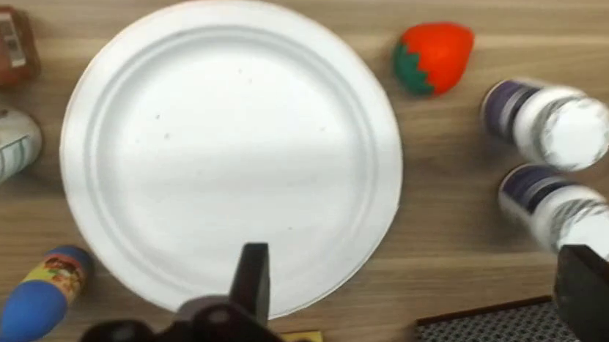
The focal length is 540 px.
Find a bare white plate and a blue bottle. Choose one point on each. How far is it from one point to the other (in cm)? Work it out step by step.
Bare white plate: at (231, 146), depth: about 36.3 cm
Blue bottle: at (42, 297), depth: about 31.7 cm
Offset in the image plane: about 14.0 cm
Depth offset = 36.3 - 31.7 = 4.6 cm
Distance = sqrt(offset in the image plane^2 + depth offset^2) = sqrt(14.0^2 + 4.6^2) = 14.7 cm
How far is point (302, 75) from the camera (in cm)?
34.7
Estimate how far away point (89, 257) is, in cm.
38.3
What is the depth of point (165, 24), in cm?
31.7
